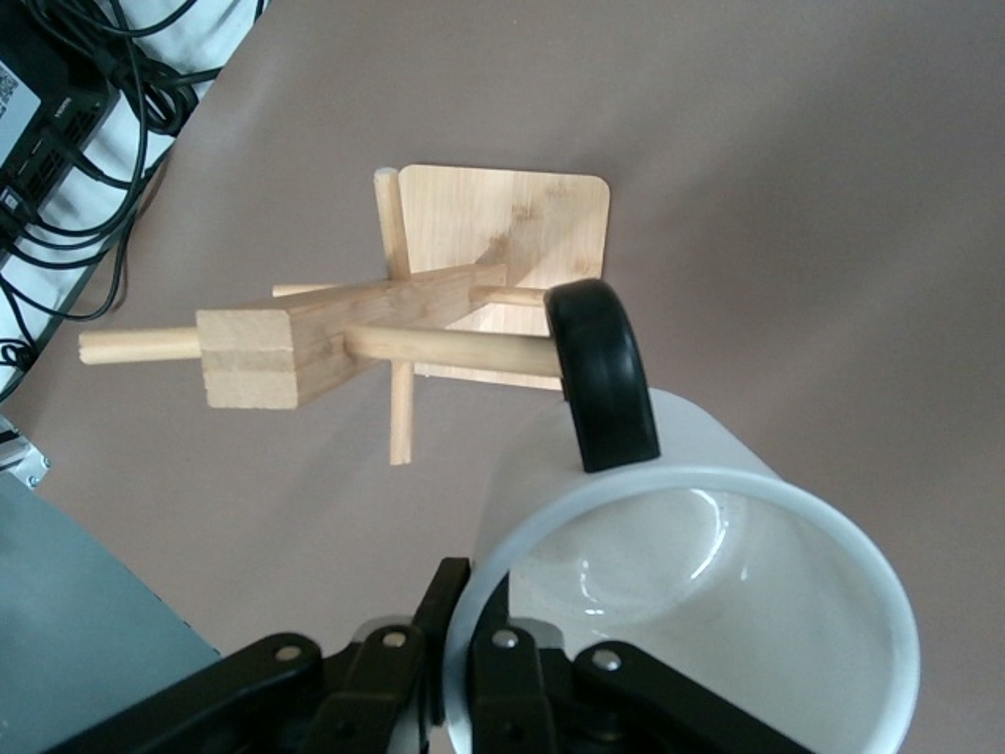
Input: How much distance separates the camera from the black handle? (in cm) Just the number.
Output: 11.7
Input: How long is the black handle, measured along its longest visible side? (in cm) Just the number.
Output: 3.7
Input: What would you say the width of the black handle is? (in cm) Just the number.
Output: 1.6
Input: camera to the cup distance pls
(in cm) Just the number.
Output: 19.8
